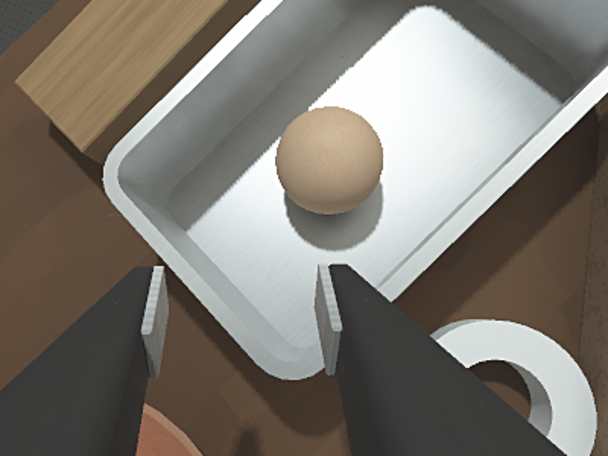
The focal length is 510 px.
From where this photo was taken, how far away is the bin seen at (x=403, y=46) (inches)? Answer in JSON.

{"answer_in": 8.6}

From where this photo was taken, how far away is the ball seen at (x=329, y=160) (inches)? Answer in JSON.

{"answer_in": 6.8}

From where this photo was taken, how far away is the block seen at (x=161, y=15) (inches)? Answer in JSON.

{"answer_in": 7.9}

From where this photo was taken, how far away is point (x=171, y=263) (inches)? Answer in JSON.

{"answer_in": 6.3}

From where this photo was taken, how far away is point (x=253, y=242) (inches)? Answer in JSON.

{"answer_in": 8.3}

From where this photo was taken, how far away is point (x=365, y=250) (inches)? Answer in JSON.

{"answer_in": 8.2}

